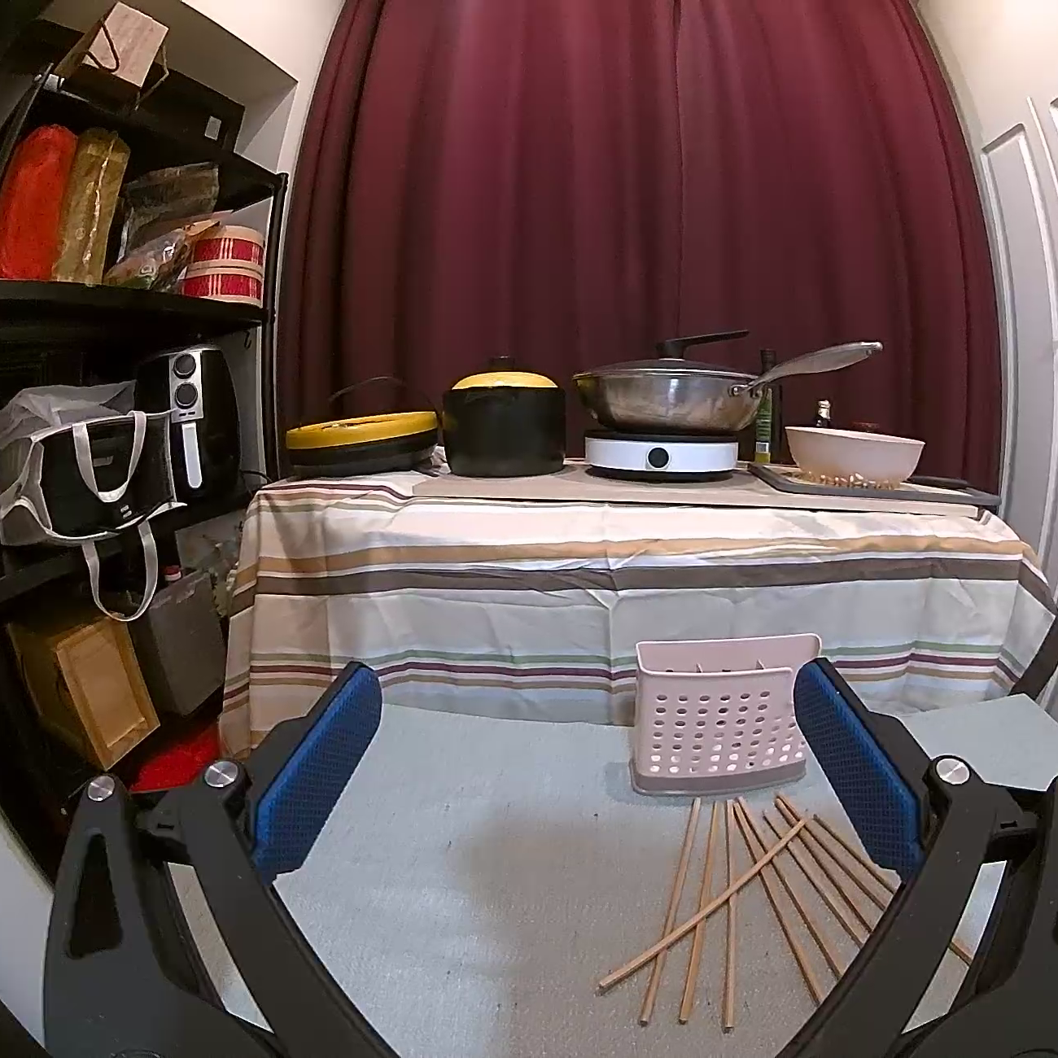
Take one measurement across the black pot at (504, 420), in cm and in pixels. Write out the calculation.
Physical size ~ 20.8 cm
Opposite edges: (443, 423), (565, 423)
Apparent size = 565 - 443 = 122 px
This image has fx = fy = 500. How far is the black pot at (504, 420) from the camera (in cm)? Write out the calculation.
Distance = focal length * physical size / apparent size = 500 * 20.8 / 122 = 85.2 cm
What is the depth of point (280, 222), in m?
0.843
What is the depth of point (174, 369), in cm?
66.7
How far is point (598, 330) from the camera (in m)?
1.088
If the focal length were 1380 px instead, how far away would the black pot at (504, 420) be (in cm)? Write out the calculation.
Distance = focal length * physical size / apparent size = 1380 * 20.8 / 122 = 235.3 cm
